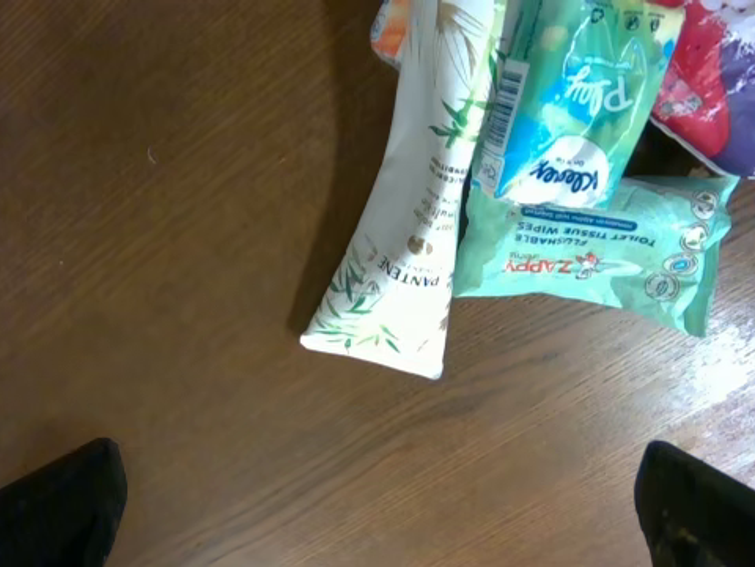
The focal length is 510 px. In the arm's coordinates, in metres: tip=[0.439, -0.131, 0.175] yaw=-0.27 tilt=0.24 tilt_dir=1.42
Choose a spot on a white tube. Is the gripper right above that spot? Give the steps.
White tube: at (403, 207)
Going straight down, the gripper lands at: (385, 299)
Gap right in the image ~ 0.007 m
Gap up in the image ~ 0.041 m
Image right, in the arm's axes = (cos(yaw), sin(yaw)) = (cos(-0.27), sin(-0.27)) = (0.964, -0.267)
Image up, in the arm's axes = (-sin(yaw), cos(yaw)) = (0.267, 0.964)
Move = gap right * image right + gap up * image up = 0.007 * (0.964, -0.267) + 0.041 * (0.267, 0.964) = (0.018, 0.038) m
Goal = tip + move = (0.439, -0.131) + (0.018, 0.038) = (0.457, -0.093) m
Distance to move = sqrt(0.018**2 + 0.038**2) = 0.042 m
Lined up (within 0.02 m)? 0.042 >= 0.02, so no
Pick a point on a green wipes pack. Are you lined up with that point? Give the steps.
Green wipes pack: at (592, 260)
Going straight down, the gripper lands at: (385, 299)
Gap right in the image ~ 0.096 m
Gap up in the image ~ 0.017 m
Image right, in the arm's axes = (cos(yaw), sin(yaw)) = (cos(-0.27), sin(-0.27)) = (0.964, -0.267)
Image up, in the arm's axes = (-sin(yaw), cos(yaw)) = (0.267, 0.964)
Move = gap right * image right + gap up * image up = 0.096 * (0.964, -0.267) + 0.017 * (0.267, 0.964) = (0.097, -0.009) m
Goal = tip + move = (0.439, -0.131) + (0.097, -0.009) = (0.536, -0.140) m
Distance to move = sqrt(0.097**2 + (-0.009)**2) = 0.097 m
Lined up (within 0.02 m)? 0.097 >= 0.02, so no
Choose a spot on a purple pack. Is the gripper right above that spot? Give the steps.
Purple pack: at (749, 71)
Going straight down, the gripper lands at: (385, 299)
Gap right in the image ~ 0.137 m
Gap up in the image ~ 0.095 m
Image right, in the arm's axes = (cos(yaw), sin(yaw)) = (cos(-0.27), sin(-0.27)) = (0.964, -0.267)
Image up, in the arm's axes = (-sin(yaw), cos(yaw)) = (0.267, 0.964)
Move = gap right * image right + gap up * image up = 0.137 * (0.964, -0.267) + 0.095 * (0.267, 0.964) = (0.157, 0.055) m
Goal = tip + move = (0.439, -0.131) + (0.157, 0.055) = (0.596, -0.076) m
Distance to move = sqrt(0.157**2 + 0.055**2) = 0.166 m
Lined up (within 0.02 m)? 0.166 >= 0.02, so no
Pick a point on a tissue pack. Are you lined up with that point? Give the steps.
Tissue pack: at (568, 95)
Going straight down, the gripper lands at: (385, 299)
Gap right in the image ~ 0.065 m
Gap up in the image ~ 0.083 m
Image right, in the arm's axes = (cos(yaw), sin(yaw)) = (cos(-0.27), sin(-0.27)) = (0.964, -0.267)
Image up, in the arm's axes = (-sin(yaw), cos(yaw)) = (0.267, 0.964)
Move = gap right * image right + gap up * image up = 0.065 * (0.964, -0.267) + 0.083 * (0.267, 0.964) = (0.085, 0.063) m
Goal = tip + move = (0.439, -0.131) + (0.085, 0.063) = (0.524, -0.068) m
Distance to move = sqrt(0.085**2 + 0.063**2) = 0.106 m
Lined up (within 0.02 m)? 0.106 >= 0.02, so no
